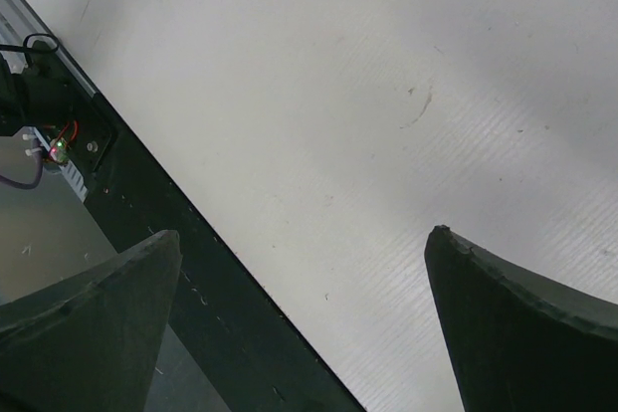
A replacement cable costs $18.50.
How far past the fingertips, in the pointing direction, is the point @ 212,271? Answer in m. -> 0.137
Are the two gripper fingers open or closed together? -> They are open, with a gap between them.
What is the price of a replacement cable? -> $18.50
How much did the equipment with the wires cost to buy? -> I can't tell its price from the photo.
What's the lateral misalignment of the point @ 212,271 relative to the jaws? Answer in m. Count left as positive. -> +0.098
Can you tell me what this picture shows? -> It shows a pale, scuffed flat surface with a black edge running diagonally, some wired equipment at the upper left, and two dark gripper fingers at the bottom.
